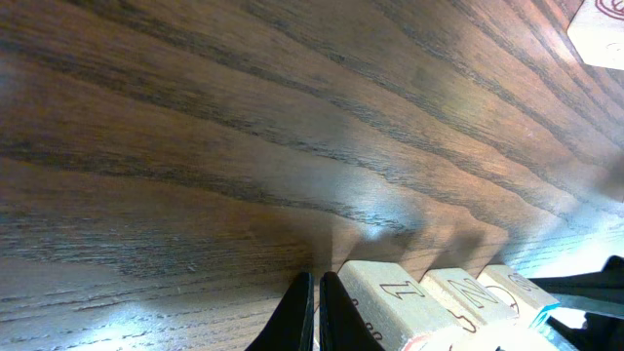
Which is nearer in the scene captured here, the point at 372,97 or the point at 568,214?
the point at 372,97

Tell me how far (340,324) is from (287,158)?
0.120 ft

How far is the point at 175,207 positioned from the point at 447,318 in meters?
0.08

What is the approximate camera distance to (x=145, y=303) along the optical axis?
0.07 m

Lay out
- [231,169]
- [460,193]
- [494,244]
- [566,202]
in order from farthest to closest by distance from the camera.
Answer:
[566,202]
[494,244]
[460,193]
[231,169]

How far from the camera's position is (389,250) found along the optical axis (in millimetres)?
113

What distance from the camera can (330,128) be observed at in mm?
75

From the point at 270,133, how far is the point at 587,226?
296 mm

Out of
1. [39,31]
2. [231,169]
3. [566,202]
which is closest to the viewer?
[39,31]

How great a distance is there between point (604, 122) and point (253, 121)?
19.3 centimetres

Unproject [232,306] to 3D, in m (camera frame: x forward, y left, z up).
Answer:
(0.086, 0.022, -0.036)

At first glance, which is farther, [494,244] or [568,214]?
[568,214]

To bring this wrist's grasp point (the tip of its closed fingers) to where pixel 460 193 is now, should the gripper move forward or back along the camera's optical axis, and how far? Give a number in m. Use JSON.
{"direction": "forward", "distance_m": 0.025}

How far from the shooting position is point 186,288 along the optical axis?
0.07 metres

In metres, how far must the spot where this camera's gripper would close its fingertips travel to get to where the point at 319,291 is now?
0.005

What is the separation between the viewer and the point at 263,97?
63mm

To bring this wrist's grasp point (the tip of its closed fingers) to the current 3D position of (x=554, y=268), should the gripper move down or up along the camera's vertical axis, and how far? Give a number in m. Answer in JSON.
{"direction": "down", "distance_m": 0.042}

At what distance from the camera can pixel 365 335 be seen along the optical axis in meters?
0.06

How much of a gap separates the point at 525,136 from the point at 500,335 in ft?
0.27

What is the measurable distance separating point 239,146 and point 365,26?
0.121 ft

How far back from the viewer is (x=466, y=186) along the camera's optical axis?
0.12 meters

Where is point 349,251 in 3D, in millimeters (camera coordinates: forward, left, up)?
(101, -11, -24)

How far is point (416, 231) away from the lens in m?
0.12

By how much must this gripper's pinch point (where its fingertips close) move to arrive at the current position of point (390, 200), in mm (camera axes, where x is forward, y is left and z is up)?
(5, -25, 26)

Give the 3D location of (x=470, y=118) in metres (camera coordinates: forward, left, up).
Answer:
(0.101, -0.050, 0.019)

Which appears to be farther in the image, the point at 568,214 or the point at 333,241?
the point at 568,214

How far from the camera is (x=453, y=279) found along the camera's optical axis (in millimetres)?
138
